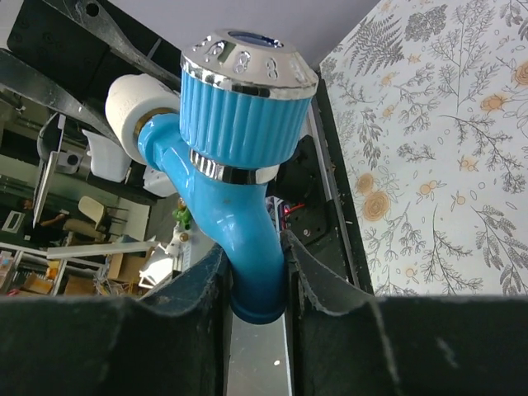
side offset the white fitting at [134, 95] - Left 6 cm.
gripper advance to level with the white fitting at [134, 95] - 5 cm.
the bright blue faucet at [248, 86] depth estimate - 8 cm.
